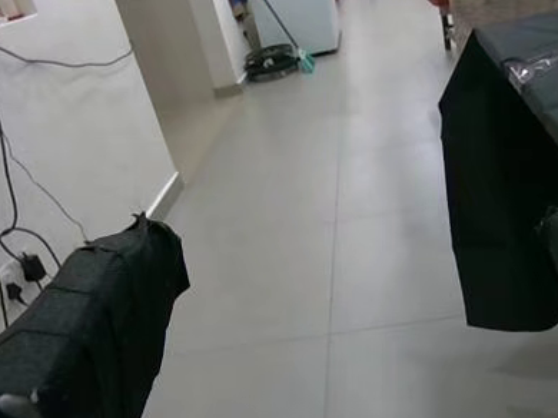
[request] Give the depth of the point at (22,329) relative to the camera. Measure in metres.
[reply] 0.073 m
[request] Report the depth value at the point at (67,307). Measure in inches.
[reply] 3.0 in
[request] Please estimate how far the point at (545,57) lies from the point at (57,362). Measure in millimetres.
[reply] 612 mm
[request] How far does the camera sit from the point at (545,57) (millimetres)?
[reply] 574 mm
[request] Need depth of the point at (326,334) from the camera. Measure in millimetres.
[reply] 1342 mm
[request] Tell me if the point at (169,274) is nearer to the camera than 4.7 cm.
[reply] no
